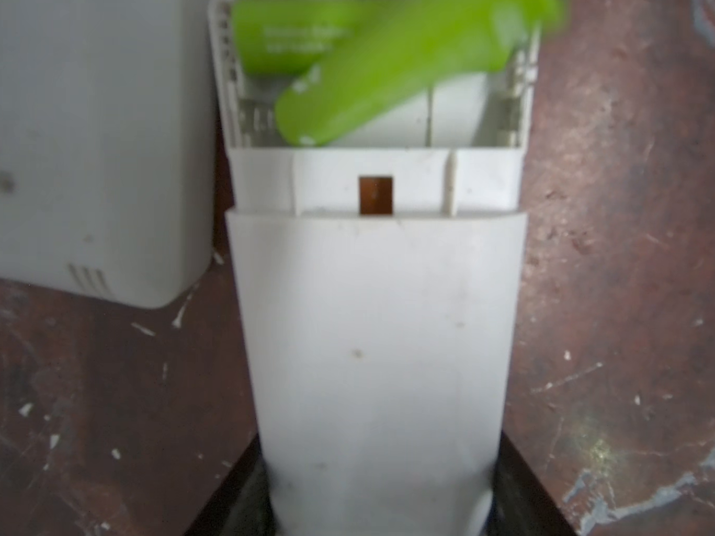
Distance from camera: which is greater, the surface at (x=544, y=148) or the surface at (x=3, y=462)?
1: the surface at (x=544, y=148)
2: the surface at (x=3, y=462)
2
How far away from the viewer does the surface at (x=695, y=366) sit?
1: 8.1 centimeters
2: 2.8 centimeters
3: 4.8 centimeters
1
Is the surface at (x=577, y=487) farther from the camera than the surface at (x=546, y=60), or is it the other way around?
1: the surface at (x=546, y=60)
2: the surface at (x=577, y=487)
2
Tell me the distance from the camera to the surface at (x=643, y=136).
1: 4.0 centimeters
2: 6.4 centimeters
2
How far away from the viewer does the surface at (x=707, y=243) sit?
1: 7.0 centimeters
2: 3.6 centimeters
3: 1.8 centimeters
1
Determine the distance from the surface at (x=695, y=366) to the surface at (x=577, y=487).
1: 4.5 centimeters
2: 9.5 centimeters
1
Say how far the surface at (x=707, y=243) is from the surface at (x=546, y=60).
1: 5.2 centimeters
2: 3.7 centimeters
1
